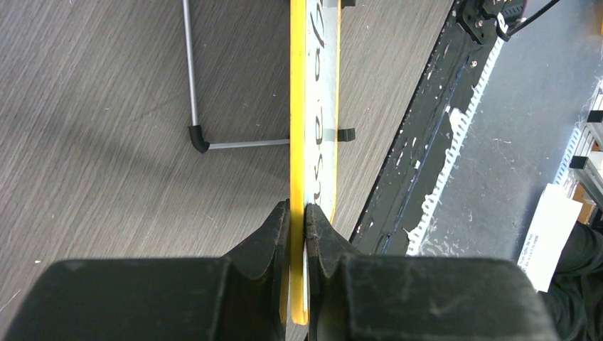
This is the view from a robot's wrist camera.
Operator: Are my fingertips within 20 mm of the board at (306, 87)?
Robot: No
